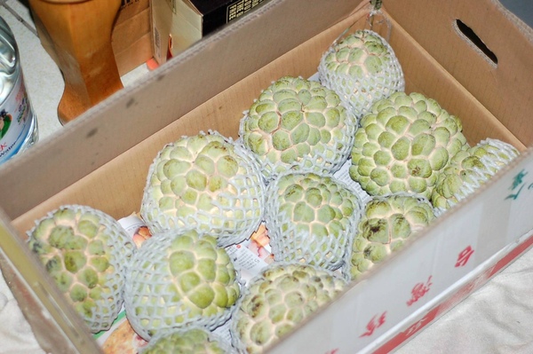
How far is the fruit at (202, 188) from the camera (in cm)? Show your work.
Opposite edges: (144, 188), (265, 188)
Real span ≈ 11.9 cm
Span in pixels = 265 - 144 = 121 px
Focal length ≈ 1110 px
Distance from the camera = focal length × real span / span in pixels = 1110 × 11.9 / 121 = 109.2 cm
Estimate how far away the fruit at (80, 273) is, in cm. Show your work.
Opposite edges: (35, 222), (111, 326)
Real span ≈ 12.0 cm
Span in pixels = √((111 - 35)² + (326 - 222)²) = 129 px
Distance from the camera = focal length × real span / span in pixels = 1110 × 12.0 / 129 = 103.3 cm
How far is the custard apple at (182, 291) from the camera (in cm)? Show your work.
Opposite edges: (124, 288), (240, 288)
Real span ≈ 10.8 cm
Span in pixels = 240 - 124 = 116 px
Distance from the camera = focal length × real span / span in pixels = 1110 × 10.8 / 116 = 103.3 cm
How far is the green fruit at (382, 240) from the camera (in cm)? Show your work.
Opposite edges: (343, 272), (429, 202)
Real span ≈ 10.6 cm
Span in pixels = √((429 - 343)² + (272 - 202)²) = 111 px
Distance from the camera = focal length × real span / span in pixels = 1110 × 10.6 / 111 = 106.0 cm
